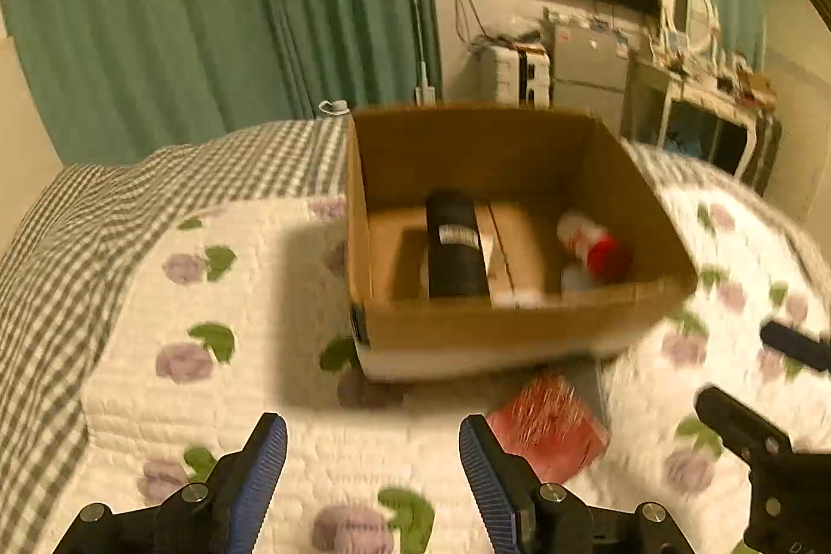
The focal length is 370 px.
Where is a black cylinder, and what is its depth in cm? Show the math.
Location: (454, 247)
Edge pixels: (427, 246), (480, 243)
Size in the image = √((480 - 427)² + (246 - 243)²) = 53 px
Real size ≈ 3.8 cm
Distance = focal length × real size / size in the image = 370 × 3.8 / 53 = 26.5 cm
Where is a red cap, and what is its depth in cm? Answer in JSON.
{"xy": [595, 247], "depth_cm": 23.5}
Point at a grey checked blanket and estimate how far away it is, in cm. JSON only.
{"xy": [57, 253], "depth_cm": 29.5}
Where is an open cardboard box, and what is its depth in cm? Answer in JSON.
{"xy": [511, 331], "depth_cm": 17.9}
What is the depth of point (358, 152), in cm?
26.3
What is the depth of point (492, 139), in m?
0.27
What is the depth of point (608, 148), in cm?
23.3
